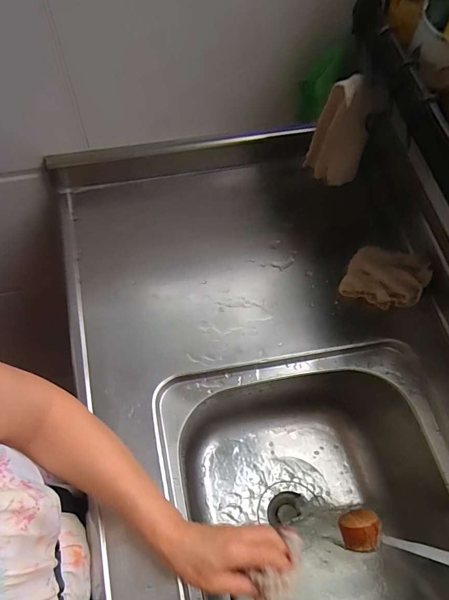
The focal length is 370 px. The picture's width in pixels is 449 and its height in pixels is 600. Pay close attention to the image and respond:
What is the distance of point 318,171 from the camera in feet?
2.181

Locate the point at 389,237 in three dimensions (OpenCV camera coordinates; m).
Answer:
(0.311, -0.096, 0.782)

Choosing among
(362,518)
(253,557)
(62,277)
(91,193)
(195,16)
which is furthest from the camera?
(62,277)

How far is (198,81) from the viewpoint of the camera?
1074 mm

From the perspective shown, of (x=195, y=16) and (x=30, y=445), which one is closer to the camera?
(x=30, y=445)

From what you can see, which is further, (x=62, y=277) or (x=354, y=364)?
(x=62, y=277)

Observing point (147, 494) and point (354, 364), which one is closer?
point (147, 494)

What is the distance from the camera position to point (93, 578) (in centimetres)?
37.0

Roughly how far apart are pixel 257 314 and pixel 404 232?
0.360 meters

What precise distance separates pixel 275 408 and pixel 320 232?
35.9 cm

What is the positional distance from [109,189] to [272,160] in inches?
12.30

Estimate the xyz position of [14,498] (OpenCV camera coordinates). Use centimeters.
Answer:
(-14.9, 14.2, 22.2)

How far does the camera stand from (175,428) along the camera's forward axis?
1.603 ft

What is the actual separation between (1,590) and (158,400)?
0.323m

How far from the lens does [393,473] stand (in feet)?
2.165

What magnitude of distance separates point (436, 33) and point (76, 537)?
70.0 centimetres

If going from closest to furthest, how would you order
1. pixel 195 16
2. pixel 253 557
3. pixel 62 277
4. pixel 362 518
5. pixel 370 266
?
pixel 253 557 → pixel 362 518 → pixel 370 266 → pixel 195 16 → pixel 62 277

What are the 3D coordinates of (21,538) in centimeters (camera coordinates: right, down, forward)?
(-14.9, 17.6, 22.4)

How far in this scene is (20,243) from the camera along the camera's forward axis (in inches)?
33.02

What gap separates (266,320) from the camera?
59.1 cm

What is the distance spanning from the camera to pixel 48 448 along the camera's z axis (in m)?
0.330

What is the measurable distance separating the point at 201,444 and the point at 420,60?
59.2cm

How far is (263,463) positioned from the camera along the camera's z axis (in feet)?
2.115
